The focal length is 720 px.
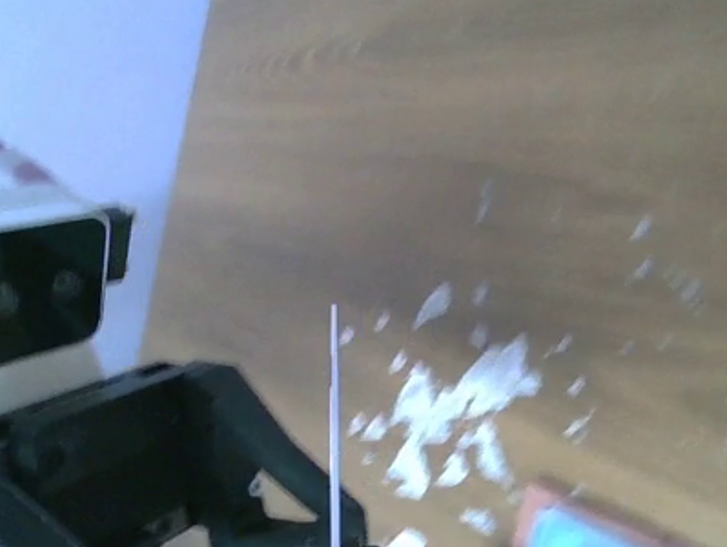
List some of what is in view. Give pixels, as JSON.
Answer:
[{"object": "whitish-pink card", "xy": [334, 429]}]

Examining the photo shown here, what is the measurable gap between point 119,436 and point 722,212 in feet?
0.68

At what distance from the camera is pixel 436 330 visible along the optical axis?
346 mm

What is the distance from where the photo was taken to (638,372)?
255mm

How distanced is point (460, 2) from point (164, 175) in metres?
0.43

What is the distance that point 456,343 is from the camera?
333 mm

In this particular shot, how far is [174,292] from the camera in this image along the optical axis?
642mm

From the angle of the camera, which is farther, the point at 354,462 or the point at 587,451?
the point at 354,462

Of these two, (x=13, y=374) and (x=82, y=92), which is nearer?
(x=13, y=374)

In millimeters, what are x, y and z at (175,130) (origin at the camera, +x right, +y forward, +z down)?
(-190, 727, -143)

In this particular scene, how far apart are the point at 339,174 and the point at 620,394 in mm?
238

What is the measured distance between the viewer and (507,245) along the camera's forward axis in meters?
0.32

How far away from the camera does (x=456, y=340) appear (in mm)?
334

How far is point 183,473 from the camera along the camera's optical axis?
0.23m

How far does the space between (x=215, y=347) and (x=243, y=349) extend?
4.6cm

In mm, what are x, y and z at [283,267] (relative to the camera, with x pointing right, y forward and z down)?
(-55, 484, -4)

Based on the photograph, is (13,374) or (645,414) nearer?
(13,374)

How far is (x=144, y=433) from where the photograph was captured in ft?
0.70
